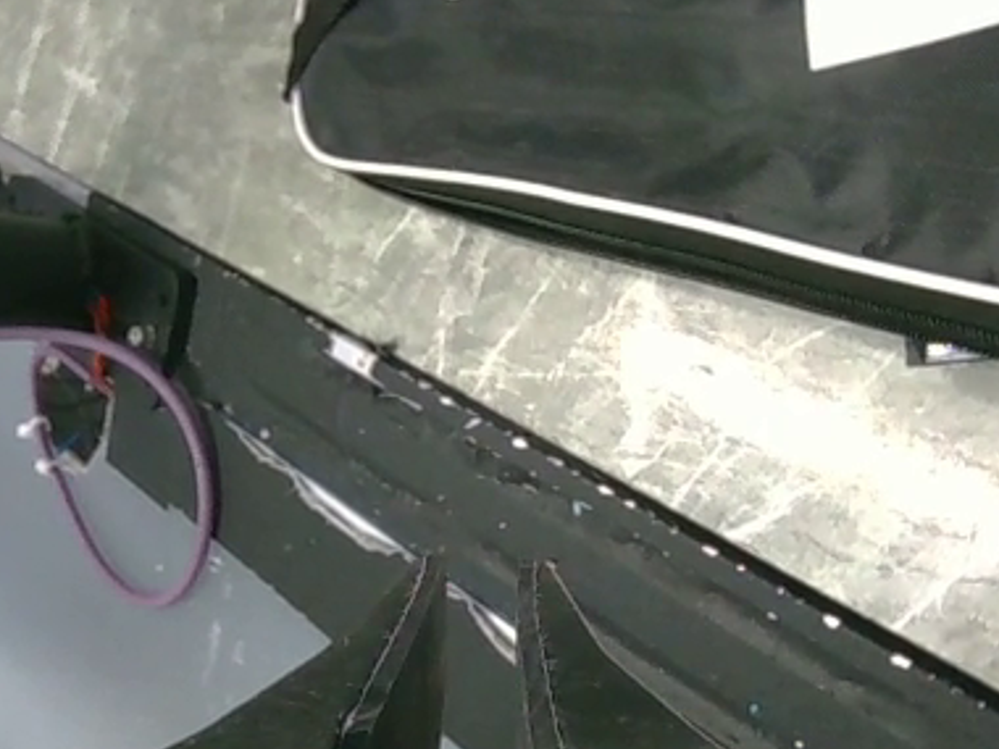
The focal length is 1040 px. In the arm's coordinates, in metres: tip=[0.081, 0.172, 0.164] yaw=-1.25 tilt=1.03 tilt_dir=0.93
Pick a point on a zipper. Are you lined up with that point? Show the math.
Zipper: pixel (900, 319)
Going straight down, the gripper lands at: (922, 482)
Gap right in the picture ≈ 0.007 m (as if seen from straight overhead; perspective puts the point's pixel left of the landing spot)
Gap up in the picture ≈ 0.041 m
Picture right, in the arm's axes = (cos(yaw), sin(yaw)) = (cos(-1.25), sin(-1.25)) = (0.315, -0.949)
Picture up, in the arm's axes = (-sin(yaw), cos(yaw)) = (0.949, 0.315)
Move = gap right × picture right + gap up × picture up = 0.007 × (0.315, -0.949) + 0.041 × (0.949, 0.315) = (0.041, 0.006) m
New position = tip + move = (0.081, 0.172) + (0.041, 0.006) = (0.122, 0.178) m
Distance to move = √(0.041² + 0.006²) = 0.041 m
Lined up (within 0.02 m)? 0.041 ≥ 0.02, so no
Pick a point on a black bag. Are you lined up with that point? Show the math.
Black bag: pixel (976, 88)
Going straight down, the gripper lands at: (922, 482)
Gap right in the picture ≈ 0.023 m
Gap up in the picture ≈ 0.088 m
Picture right, in the arm's axes = (cos(yaw), sin(yaw)) = (cos(-1.25), sin(-1.25)) = (0.315, -0.949)
Picture up, in the arm's axes = (-sin(yaw), cos(yaw)) = (0.949, 0.315)
Move = gap right × picture right + gap up × picture up = 0.023 × (0.315, -0.949) + 0.088 × (0.949, 0.315) = (0.091, 0.006) m
New position = tip + move = (0.081, 0.172) + (0.091, 0.006) = (0.172, 0.178) m
Distance to move = √(0.091² + 0.006²) = 0.091 m
Lined up (within 0.02 m)? 0.091 ≥ 0.02, so no
